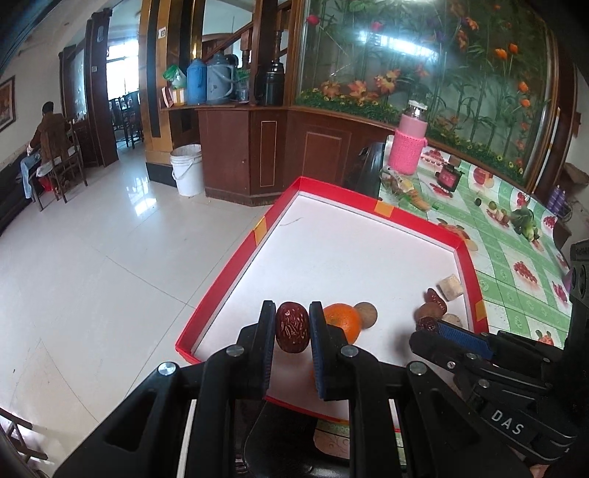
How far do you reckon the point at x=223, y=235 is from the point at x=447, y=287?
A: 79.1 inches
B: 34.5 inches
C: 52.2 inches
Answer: C
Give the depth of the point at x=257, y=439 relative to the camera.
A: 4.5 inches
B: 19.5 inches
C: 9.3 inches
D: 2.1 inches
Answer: A
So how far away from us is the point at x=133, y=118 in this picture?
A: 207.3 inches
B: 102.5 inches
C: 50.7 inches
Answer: B
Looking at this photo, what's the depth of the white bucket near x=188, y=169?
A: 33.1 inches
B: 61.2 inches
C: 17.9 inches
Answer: B
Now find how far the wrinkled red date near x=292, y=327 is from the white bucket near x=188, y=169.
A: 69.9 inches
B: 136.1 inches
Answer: A
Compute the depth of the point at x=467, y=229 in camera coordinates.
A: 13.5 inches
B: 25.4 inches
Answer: A
